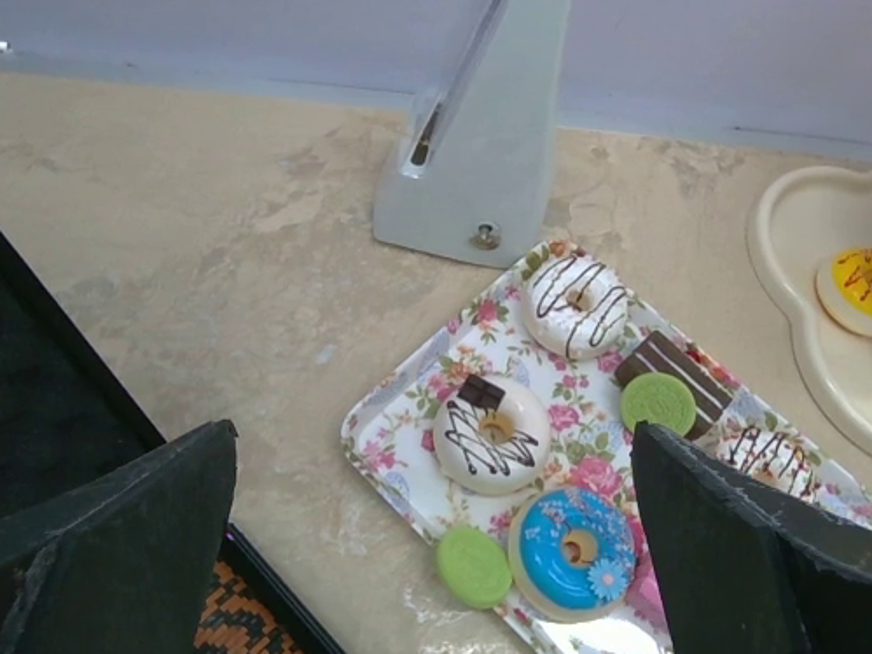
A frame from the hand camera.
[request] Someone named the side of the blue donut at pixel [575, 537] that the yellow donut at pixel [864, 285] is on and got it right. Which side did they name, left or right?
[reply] right
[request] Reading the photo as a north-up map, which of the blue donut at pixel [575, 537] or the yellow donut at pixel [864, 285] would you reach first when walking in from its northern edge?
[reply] the yellow donut
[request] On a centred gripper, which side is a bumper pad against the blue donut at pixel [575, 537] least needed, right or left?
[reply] left
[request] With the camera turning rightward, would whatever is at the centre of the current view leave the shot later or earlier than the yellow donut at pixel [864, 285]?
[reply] earlier
